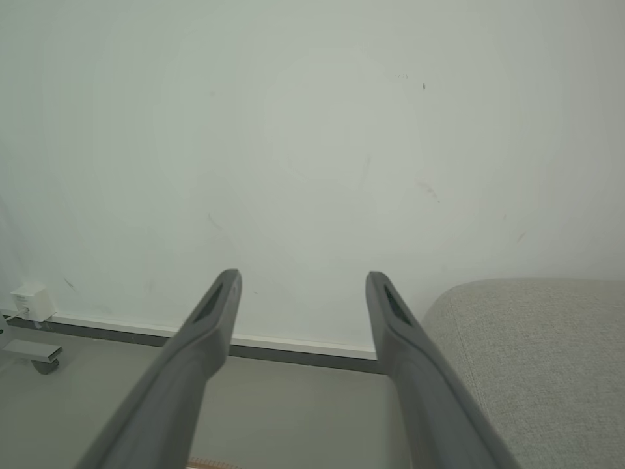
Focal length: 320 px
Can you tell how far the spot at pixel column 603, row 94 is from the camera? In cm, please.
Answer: approx. 46cm
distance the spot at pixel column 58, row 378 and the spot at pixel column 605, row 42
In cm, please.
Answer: approx. 126cm
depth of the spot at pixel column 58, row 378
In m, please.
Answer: approx. 0.75m
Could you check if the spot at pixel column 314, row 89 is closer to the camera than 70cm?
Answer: yes
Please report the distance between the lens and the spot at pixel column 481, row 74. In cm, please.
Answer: approx. 49cm
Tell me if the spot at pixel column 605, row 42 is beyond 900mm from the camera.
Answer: no
